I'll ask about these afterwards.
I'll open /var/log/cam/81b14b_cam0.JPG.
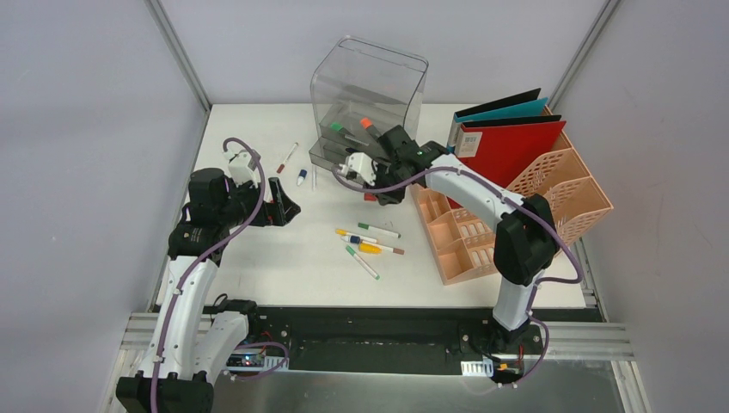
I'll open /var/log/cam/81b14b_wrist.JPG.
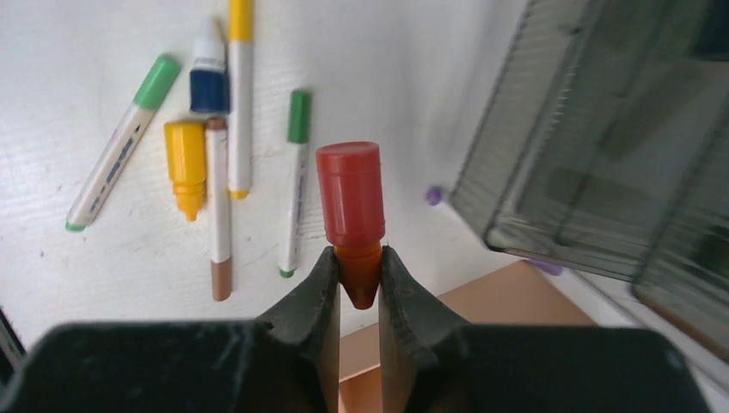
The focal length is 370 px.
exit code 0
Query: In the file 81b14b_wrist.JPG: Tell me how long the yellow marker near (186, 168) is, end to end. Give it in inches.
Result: 2.4 inches
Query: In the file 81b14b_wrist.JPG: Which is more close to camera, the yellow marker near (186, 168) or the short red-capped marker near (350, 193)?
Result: the short red-capped marker
